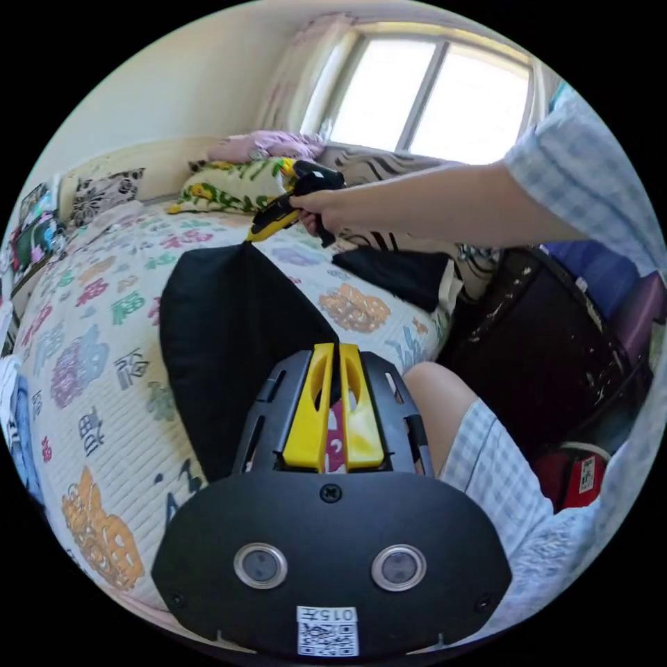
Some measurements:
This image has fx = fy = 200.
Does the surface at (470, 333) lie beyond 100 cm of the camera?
no
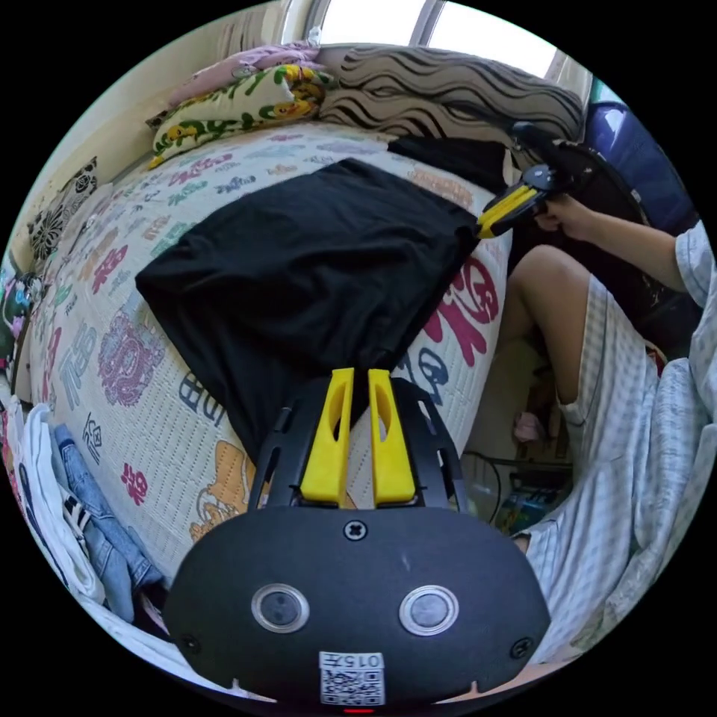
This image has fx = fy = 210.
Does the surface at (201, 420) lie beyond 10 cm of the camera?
yes
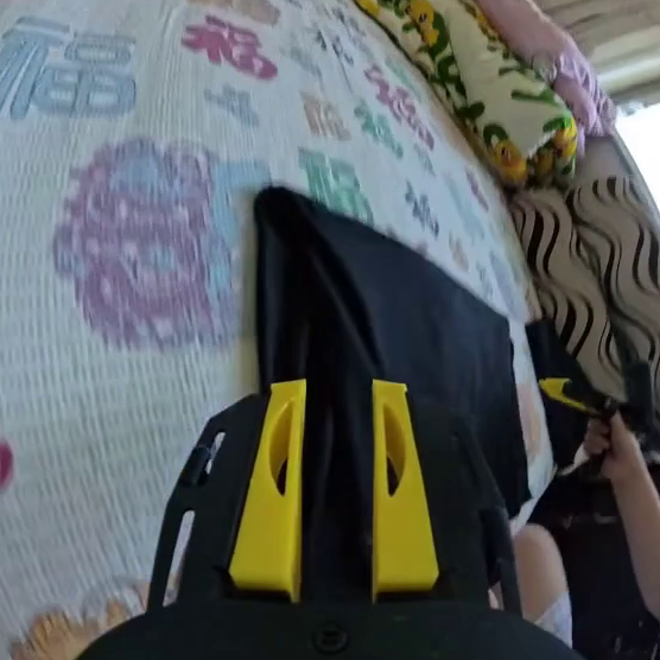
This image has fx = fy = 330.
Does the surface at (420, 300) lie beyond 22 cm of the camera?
yes
